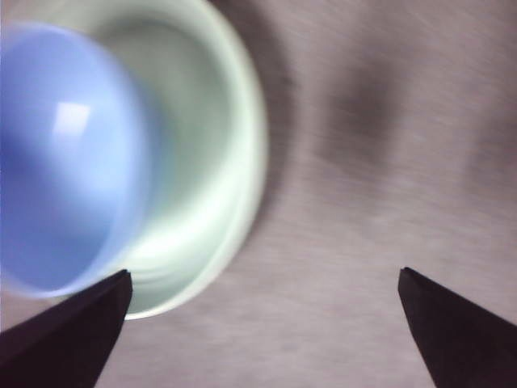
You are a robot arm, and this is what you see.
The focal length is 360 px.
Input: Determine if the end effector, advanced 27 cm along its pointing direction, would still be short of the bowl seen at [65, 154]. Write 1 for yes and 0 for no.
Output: 0
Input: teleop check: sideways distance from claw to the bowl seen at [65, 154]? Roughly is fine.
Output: 13 cm to the left
